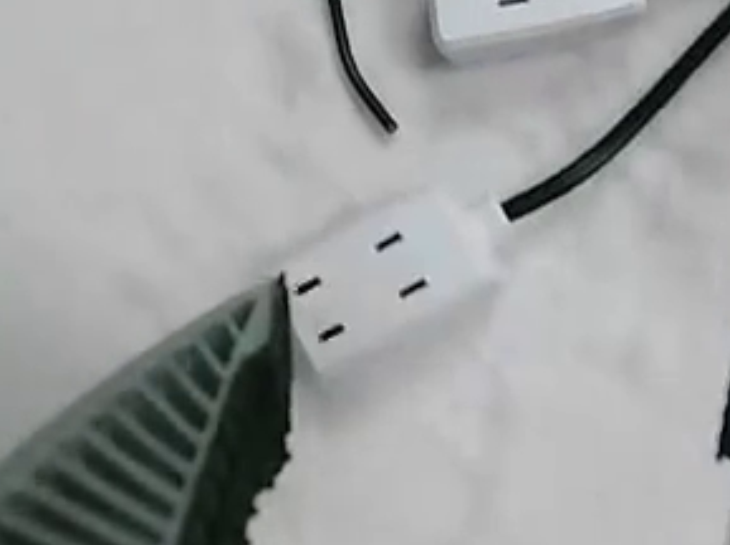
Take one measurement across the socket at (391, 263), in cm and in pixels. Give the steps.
Physical size ≈ 3.0 cm
Endpoints: (366, 216), (425, 325)
Size in pixels = √((425 − 366)² + (325 − 216)²) = 124 px
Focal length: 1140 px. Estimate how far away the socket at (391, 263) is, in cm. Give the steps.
Depth = focal length × physical size ÷ size in pixels = 1140 × 3.0 ÷ 124 = 27.6 cm
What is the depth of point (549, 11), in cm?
26.1
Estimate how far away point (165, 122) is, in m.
0.306
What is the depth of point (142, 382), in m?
0.108
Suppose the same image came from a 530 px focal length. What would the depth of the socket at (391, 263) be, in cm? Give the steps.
Depth = focal length × physical size ÷ size in pixels = 530 × 3.0 ÷ 124 = 12.8 cm
